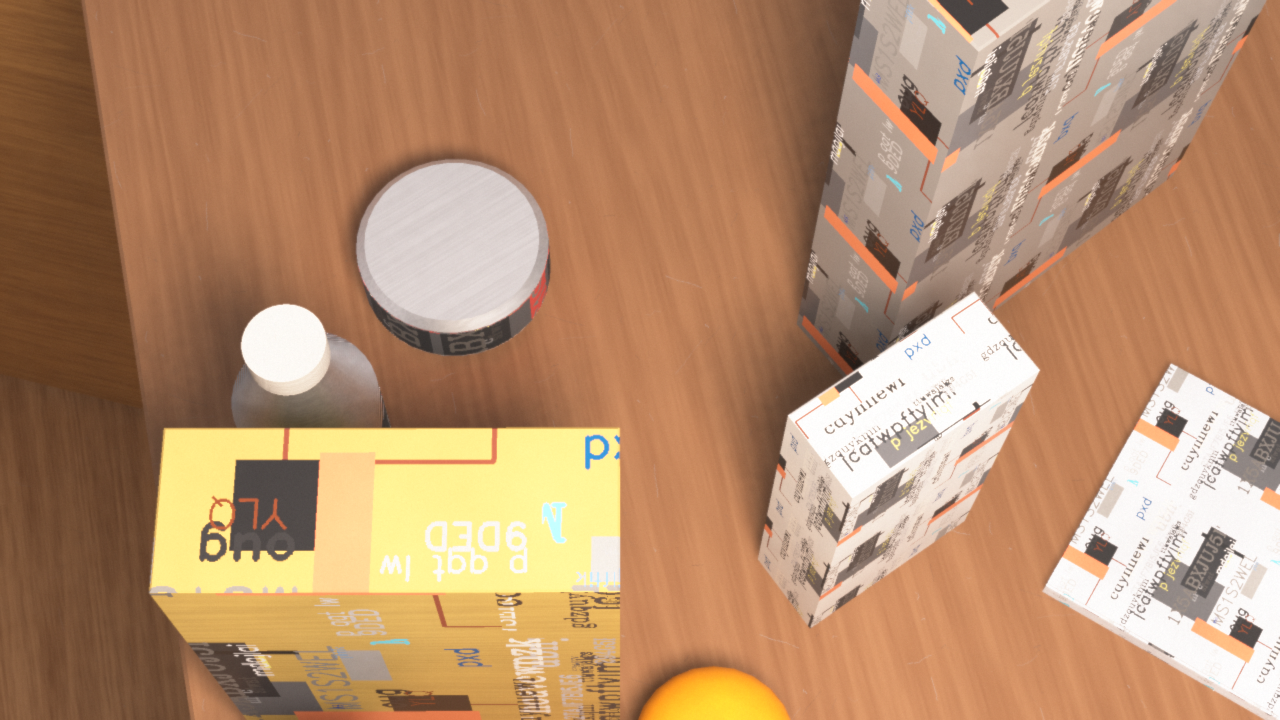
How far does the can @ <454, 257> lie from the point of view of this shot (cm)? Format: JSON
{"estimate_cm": 90.3}

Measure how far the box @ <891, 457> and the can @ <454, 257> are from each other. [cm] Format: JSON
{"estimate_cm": 26.2}

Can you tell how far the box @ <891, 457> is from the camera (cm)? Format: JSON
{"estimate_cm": 71.9}

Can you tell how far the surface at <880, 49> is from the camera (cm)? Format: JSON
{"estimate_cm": 69.0}

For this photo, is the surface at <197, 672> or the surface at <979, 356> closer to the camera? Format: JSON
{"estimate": "surface at <979, 356>"}

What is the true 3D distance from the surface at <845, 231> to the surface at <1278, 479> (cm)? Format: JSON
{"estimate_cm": 23.5}

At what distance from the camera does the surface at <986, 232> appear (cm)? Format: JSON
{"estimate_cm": 81.3}

